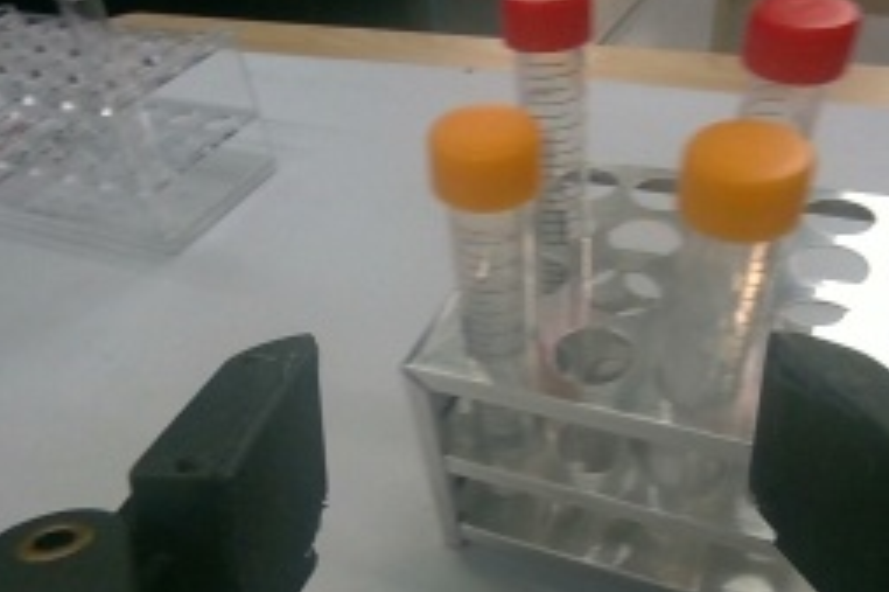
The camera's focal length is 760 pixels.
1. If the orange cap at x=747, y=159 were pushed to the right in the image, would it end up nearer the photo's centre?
no
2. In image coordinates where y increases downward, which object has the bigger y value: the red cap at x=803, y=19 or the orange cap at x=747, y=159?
the orange cap
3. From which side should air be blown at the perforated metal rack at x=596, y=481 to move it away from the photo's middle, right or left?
left
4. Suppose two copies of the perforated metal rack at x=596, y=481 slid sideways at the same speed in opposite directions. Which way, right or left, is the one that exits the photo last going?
left
